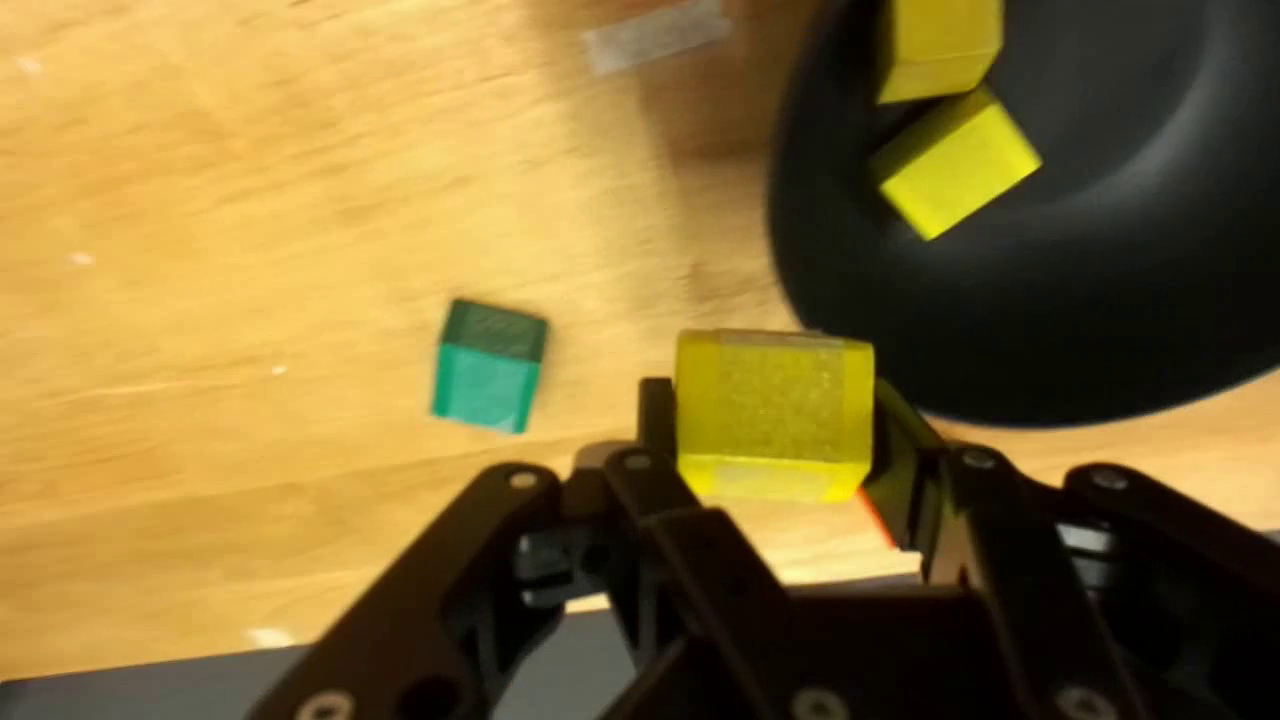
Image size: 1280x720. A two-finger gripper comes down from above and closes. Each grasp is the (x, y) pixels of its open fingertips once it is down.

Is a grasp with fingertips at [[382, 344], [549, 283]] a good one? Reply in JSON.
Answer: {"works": false, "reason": "slips"}

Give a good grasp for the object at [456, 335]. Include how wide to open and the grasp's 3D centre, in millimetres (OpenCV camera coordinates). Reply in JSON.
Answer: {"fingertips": [[417, 337], [567, 370]], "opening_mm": 59, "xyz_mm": [-59, -4, 289]}

